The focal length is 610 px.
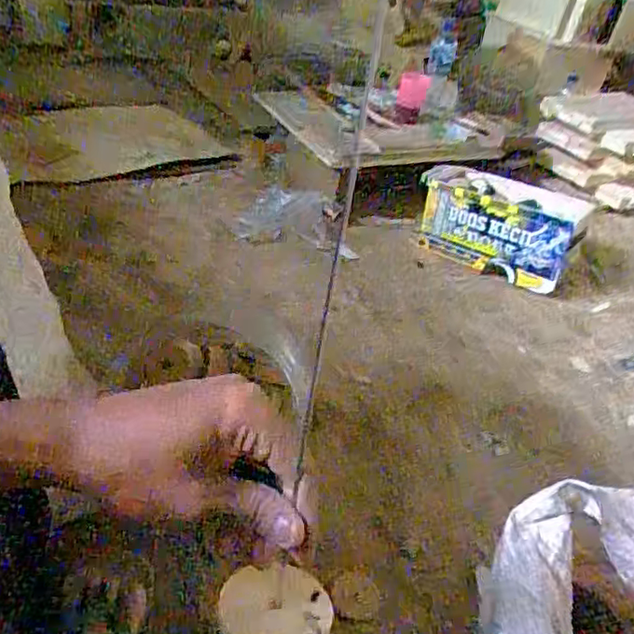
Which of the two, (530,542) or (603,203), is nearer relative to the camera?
(530,542)

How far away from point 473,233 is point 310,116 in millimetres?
572

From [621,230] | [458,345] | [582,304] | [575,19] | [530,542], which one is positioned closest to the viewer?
[530,542]

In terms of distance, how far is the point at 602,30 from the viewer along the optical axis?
7.151 feet

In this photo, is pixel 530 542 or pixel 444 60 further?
pixel 444 60

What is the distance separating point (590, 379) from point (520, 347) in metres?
0.150

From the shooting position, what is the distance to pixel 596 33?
2.179 meters

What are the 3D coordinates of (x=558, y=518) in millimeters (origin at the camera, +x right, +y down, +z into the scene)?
(212, 177, 536)

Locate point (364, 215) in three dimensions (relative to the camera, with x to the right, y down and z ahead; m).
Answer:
(0.130, -0.278, 1.694)

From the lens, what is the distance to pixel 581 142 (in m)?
1.869

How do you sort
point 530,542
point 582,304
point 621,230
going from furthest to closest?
1. point 621,230
2. point 582,304
3. point 530,542

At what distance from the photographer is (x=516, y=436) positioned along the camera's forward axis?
1094 millimetres

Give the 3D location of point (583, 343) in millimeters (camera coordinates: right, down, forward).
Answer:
(585, 59, 1354)

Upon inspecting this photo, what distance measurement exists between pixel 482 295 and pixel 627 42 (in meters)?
1.584

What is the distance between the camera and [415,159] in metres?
1.668

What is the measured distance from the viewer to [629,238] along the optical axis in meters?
1.826

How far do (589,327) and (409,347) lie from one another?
1.554 feet

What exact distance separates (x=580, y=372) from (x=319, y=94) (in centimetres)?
94.3

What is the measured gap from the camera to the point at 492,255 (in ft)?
4.884

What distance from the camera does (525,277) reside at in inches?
56.76

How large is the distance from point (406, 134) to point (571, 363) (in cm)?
74.4

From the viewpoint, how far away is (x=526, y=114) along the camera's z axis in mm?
2026

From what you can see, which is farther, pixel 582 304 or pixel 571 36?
pixel 571 36
